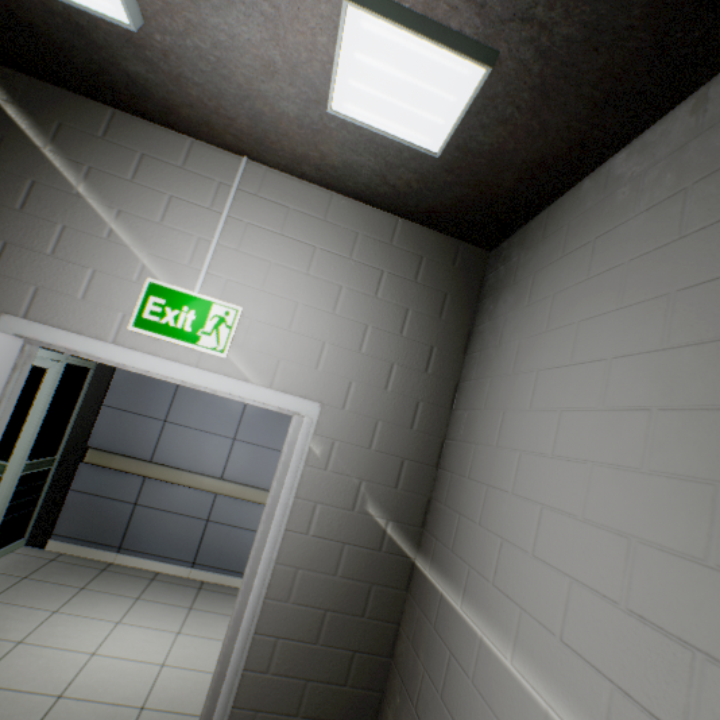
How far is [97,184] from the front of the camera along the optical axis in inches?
89.7

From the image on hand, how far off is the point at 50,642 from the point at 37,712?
77cm

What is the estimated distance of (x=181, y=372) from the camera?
2214 mm

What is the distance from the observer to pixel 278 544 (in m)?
2.19

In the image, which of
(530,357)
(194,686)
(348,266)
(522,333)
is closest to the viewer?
(530,357)

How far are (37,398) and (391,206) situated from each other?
3916 mm

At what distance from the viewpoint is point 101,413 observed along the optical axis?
16.9ft

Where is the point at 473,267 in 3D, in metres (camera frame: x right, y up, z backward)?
(0.70, 0.56, -2.59)

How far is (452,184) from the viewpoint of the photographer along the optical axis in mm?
2090

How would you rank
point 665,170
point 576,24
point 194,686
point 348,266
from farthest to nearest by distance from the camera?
point 194,686 > point 348,266 > point 665,170 > point 576,24

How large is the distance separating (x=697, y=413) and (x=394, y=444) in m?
1.57

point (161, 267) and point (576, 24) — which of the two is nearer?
point (576, 24)

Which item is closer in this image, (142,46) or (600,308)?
(600,308)

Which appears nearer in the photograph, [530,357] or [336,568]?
[530,357]

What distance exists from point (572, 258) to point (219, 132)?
184cm

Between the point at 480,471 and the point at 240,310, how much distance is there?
144cm

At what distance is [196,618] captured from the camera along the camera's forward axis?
4.19 meters

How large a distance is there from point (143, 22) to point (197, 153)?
0.70 m

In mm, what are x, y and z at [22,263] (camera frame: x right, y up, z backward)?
(-1616, 462, -2176)

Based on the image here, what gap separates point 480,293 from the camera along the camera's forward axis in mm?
2574

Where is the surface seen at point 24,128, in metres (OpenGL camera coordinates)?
(-1.66, 1.15, -2.25)

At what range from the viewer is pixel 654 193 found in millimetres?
1331

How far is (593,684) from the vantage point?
3.34 feet
